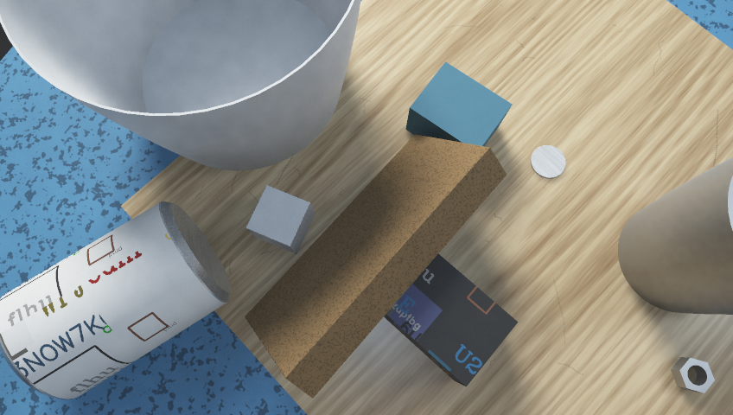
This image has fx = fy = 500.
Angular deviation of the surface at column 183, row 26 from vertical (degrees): 90 degrees
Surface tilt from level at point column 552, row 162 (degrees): 0 degrees
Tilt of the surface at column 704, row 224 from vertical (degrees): 1 degree
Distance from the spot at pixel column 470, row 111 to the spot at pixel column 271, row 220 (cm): 15 cm
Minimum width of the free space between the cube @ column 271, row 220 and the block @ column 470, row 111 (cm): 9 cm
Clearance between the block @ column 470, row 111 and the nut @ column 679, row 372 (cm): 19 cm
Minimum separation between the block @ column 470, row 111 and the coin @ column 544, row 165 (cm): 3 cm
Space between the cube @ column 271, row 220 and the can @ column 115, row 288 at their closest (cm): 3 cm
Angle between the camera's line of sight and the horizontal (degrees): 75 degrees
